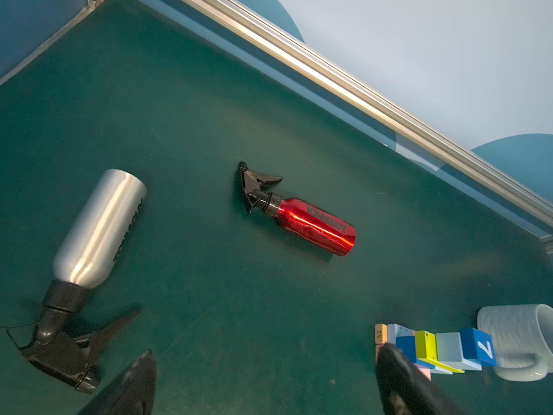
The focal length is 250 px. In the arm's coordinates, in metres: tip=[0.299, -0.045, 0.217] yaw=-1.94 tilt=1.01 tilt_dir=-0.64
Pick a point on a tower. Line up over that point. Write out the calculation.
Tower: pixel (436, 348)
Spot straight below the gripper: (185, 358)
Gap right in the image: about 0.279 m
Gap up in the image: about 0.007 m
Image right, in the arm's axes = (cos(yaw), sin(yaw)) = (cos(-1.94), sin(-1.94)) = (-0.361, -0.933)
Image up, in the arm's axes = (-sin(yaw), cos(yaw)) = (0.933, -0.361)
Move = gap right * image right + gap up * image up = 0.279 * (-0.361, -0.933) + 0.007 * (0.933, -0.361) = (-0.094, -0.263) m
New position = tip + move = (0.299, -0.045) + (-0.094, -0.263) = (0.205, -0.308) m
Distance to move = sqrt((-0.094)^2 + (-0.263)^2) = 0.279 m
Already lined up (within 0.02 m)? 0.279 >= 0.02, so no
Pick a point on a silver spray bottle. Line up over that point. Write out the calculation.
Silver spray bottle: pixel (98, 226)
Spot straight below the gripper: (185, 358)
Gap right in the image: about -0.100 m
Gap up in the image: about 0.104 m
Image right, in the arm's axes = (cos(yaw), sin(yaw)) = (cos(-1.94), sin(-1.94)) = (-0.361, -0.933)
Image up, in the arm's axes = (-sin(yaw), cos(yaw)) = (0.933, -0.361)
Move = gap right * image right + gap up * image up = -0.100 * (-0.361, -0.933) + 0.104 * (0.933, -0.361) = (0.133, 0.056) m
New position = tip + move = (0.299, -0.045) + (0.133, 0.056) = (0.432, 0.011) m
Distance to move = sqrt(0.133^2 + 0.056^2) = 0.144 m
Already lined up (within 0.02 m)? 0.144 >= 0.02, so no
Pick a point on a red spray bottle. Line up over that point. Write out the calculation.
Red spray bottle: pixel (304, 222)
Spot straight below the gripper: (185, 358)
Gap right in the image: about 0.128 m
Gap up in the image: about 0.147 m
Image right, in the arm's axes = (cos(yaw), sin(yaw)) = (cos(-1.94), sin(-1.94)) = (-0.361, -0.933)
Image up, in the arm's axes = (-sin(yaw), cos(yaw)) = (0.933, -0.361)
Move = gap right * image right + gap up * image up = 0.128 * (-0.361, -0.933) + 0.147 * (0.933, -0.361) = (0.091, -0.172) m
New position = tip + move = (0.299, -0.045) + (0.091, -0.172) = (0.390, -0.217) m
Distance to move = sqrt(0.091^2 + (-0.172)^2) = 0.195 m
Already lined up (within 0.02 m)? 0.195 >= 0.02, so no
